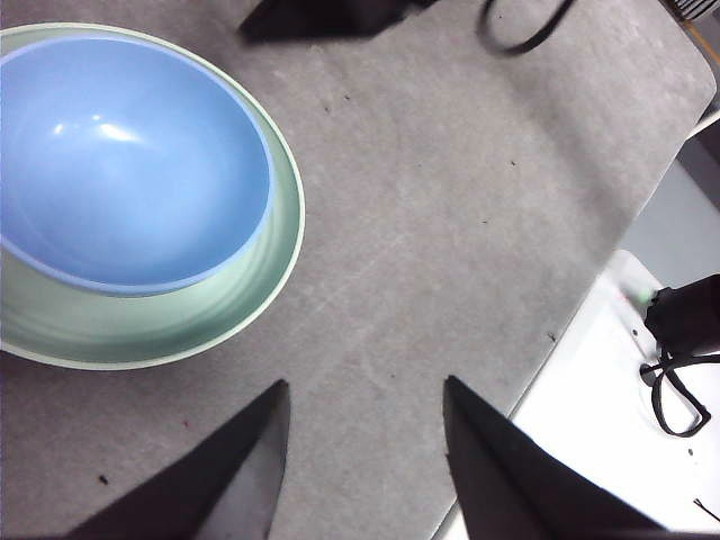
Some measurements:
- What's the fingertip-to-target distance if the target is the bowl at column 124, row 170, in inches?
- 9.2 inches
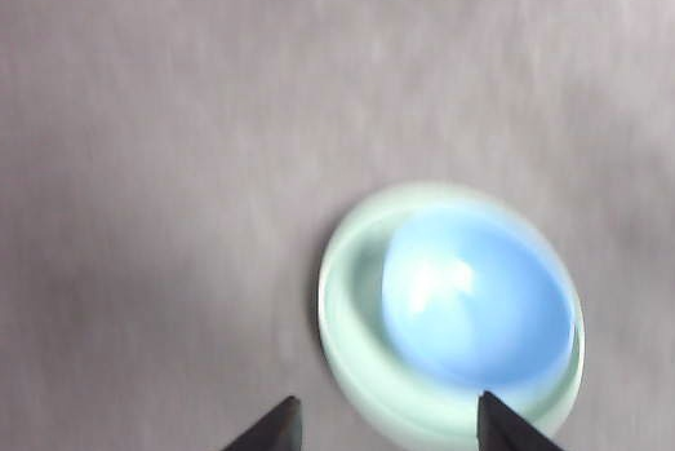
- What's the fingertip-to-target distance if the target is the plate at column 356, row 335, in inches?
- 10.9 inches
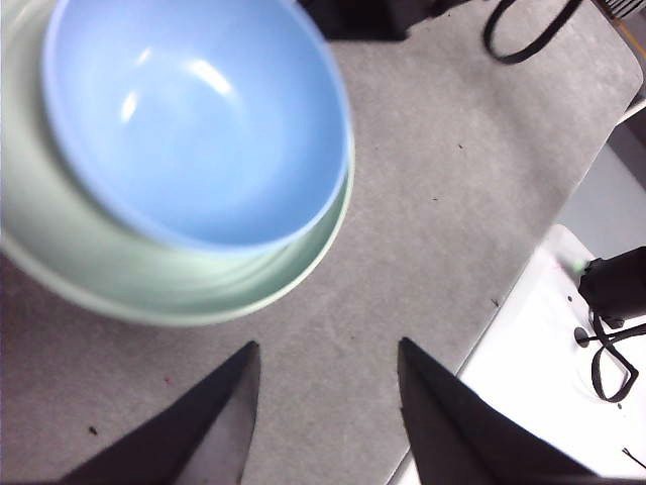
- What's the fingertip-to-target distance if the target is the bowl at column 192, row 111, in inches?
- 7.8 inches
